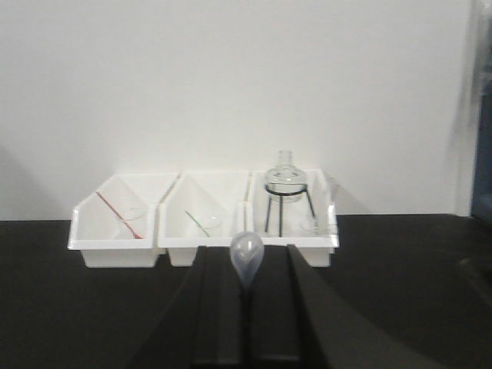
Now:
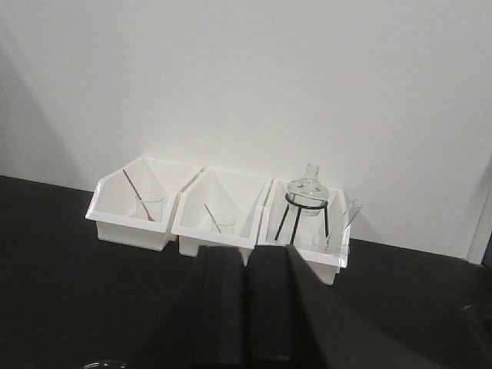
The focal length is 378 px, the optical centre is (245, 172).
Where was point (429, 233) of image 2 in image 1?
[414, 194]
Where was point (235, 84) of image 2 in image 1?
[195, 84]
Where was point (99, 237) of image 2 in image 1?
[87, 266]
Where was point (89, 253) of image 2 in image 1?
[78, 284]
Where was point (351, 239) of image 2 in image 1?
[339, 216]
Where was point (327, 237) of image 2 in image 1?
[314, 219]
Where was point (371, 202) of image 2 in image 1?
[352, 175]
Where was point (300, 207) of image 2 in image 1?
[281, 195]
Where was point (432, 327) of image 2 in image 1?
[432, 287]
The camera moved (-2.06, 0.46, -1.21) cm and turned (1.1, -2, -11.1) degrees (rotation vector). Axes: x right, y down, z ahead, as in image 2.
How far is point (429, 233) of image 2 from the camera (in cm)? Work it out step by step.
Match in image 1: (414, 194)
Lens distortion: small
Without the rotation = (414, 194) rotated by (-1.1, 2, 11.1) degrees = (422, 236)
Disparity in x = 422 − 429 = -7 px, too small to triangulate
Depth by eye ≈ 82.7 cm
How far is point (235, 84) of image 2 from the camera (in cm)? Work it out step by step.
Match in image 1: (195, 84)
Lens distortion: small
Without the rotation = (195, 84) rotated by (-1.1, 2, 11.1) degrees = (225, 85)
Disparity in x = 225 − 235 = -10 px
Pixels from centre = 225 − 245 = -20 px
Depth = (focal length × move right − pixels from centre × move ahead) / disparity = (378 × (-2.06) − (-20) × (-1.21)) / (-10) = (-778.68 − 24.2) / (-10) = -802.88 / (-10) = 80.3 cm
